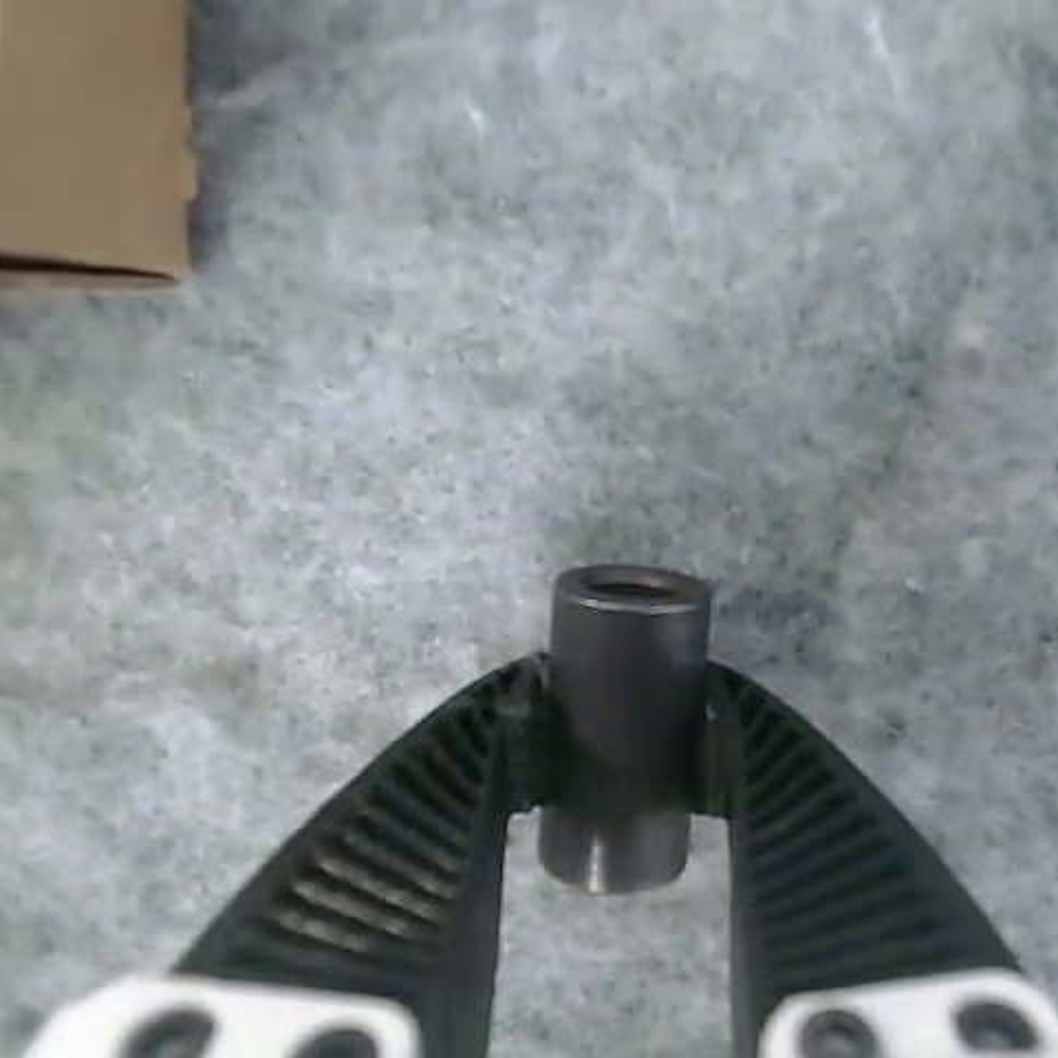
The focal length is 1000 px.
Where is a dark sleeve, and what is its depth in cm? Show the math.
Location: (627, 640)
Edge pixels: (619, 892), (632, 566)
Span in pixels = sqrt((632 - 619)^2 + (892 - 566)^2) = 326 px
Actual span ≈ 3.8 cm
Distance = focal length * actual span / span in pixels = 1000 * 3.8 / 326 = 11.7 cm
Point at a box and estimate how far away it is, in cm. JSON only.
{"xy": [62, 133], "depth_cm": 10.2}
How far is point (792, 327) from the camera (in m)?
0.124
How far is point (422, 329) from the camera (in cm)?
12.6
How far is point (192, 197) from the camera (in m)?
0.124
